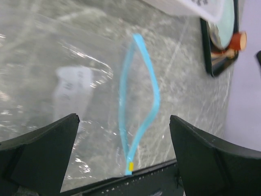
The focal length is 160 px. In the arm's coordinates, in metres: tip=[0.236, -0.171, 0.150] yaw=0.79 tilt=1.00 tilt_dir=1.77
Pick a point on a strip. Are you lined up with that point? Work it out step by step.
Strip: pixel (156, 95)
Spot straight below the gripper: (69, 102)
Offset right in the image: about 0.204 m
Offset up in the image: about 0.000 m
Image right, in the arm's axes = (cos(yaw), sin(yaw)) = (cos(0.79), sin(0.79)) = (0.704, 0.710)
Image up, in the arm's axes = (-sin(yaw), cos(yaw)) = (-0.710, 0.704)
Move = offset right * image right + offset up * image up = 0.204 * (0.704, 0.710) + 0.000 * (-0.710, 0.704) = (0.144, 0.145) m
Target = tip + move = (0.236, -0.171) + (0.144, 0.145) = (0.380, -0.026) m
Distance to move = sqrt(0.144^2 + 0.145^2) = 0.204 m
Lined up (within 0.02 m)? 0.204 >= 0.02, so no
